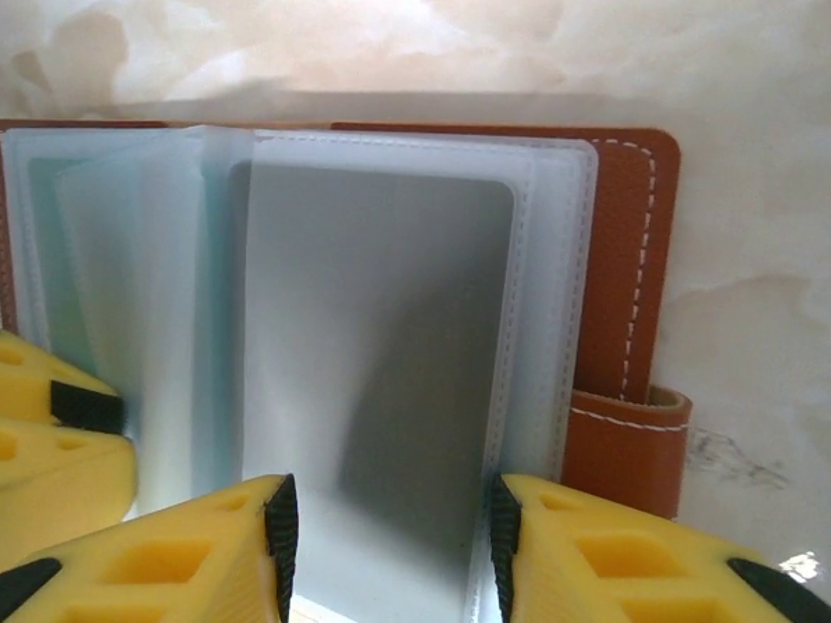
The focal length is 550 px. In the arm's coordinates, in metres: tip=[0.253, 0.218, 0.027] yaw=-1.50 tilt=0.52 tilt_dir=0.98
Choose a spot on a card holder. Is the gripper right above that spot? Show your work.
Card holder: at (627, 234)
Where the gripper would land: (404, 490)
Offset right in the image: about 0.034 m
Offset up in the image: about 0.046 m
Image right, in the arm's axes = (cos(yaw), sin(yaw)) = (cos(-1.50), sin(-1.50)) = (0.071, -0.997)
Image up, in the arm's axes = (-sin(yaw), cos(yaw)) = (0.997, 0.071)
Move = offset right * image right + offset up * image up = 0.034 * (0.071, -0.997) + 0.046 * (0.997, 0.071) = (0.048, -0.031) m
New position = tip + move = (0.253, 0.218) + (0.048, -0.031) = (0.301, 0.187) m
Length of the move = sqrt(0.048^2 + (-0.031)^2) = 0.057 m
Lined up (within 0.02 m)? 0.057 >= 0.02, so no
